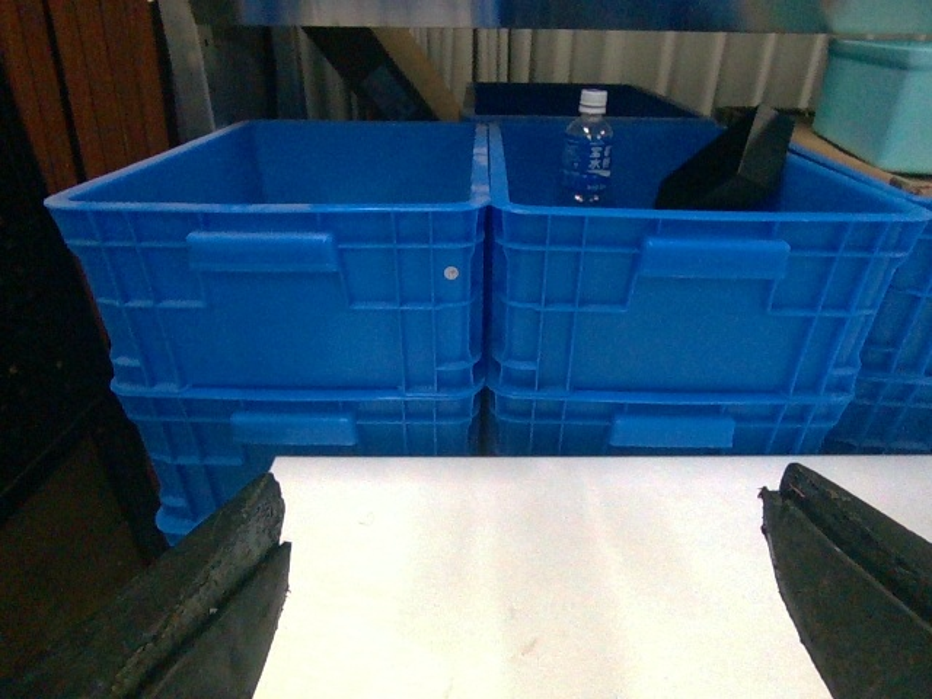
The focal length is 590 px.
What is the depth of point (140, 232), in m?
0.41
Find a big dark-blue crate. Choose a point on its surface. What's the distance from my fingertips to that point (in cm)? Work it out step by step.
Where the fingertips would meet: at (530, 496), depth: about 10.0 cm
Big dark-blue crate: at (535, 423), depth: about 50.3 cm
Forward = object depth - fingertip depth = 50.3 - 10.0 = 40.3 cm
Right of the fingertips: about 3.9 cm
Down from the fingertips: about 2.8 cm
Straight-line distance = sqrt(forward^2 + right^2 + down^2) = sqrt(40.3^2 + 3.9^2 + 2.8^2) = 40.6 cm
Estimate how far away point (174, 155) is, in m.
0.56
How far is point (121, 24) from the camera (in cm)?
68.7
